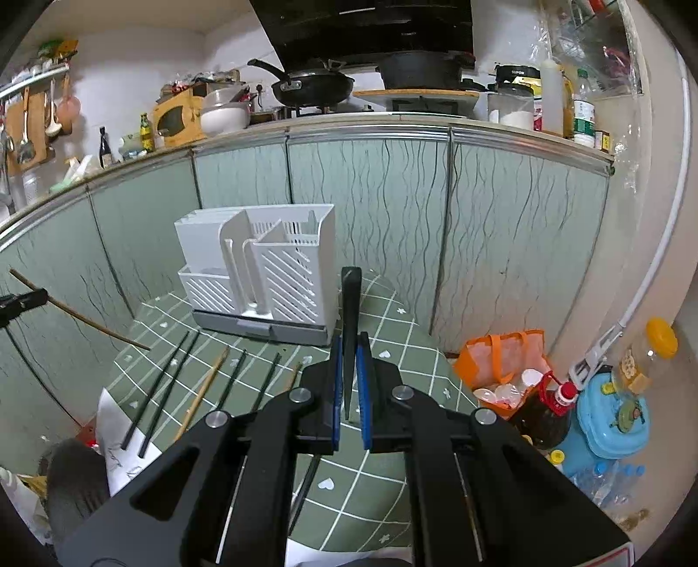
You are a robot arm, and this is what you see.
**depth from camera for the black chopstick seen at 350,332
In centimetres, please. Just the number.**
10.9

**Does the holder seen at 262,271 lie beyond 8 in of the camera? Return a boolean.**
true

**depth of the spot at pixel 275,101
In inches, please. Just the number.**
46.0

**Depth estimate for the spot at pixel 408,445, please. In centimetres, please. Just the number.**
6.7

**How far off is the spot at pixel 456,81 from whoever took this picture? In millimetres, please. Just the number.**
640

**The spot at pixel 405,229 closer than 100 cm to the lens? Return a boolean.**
true

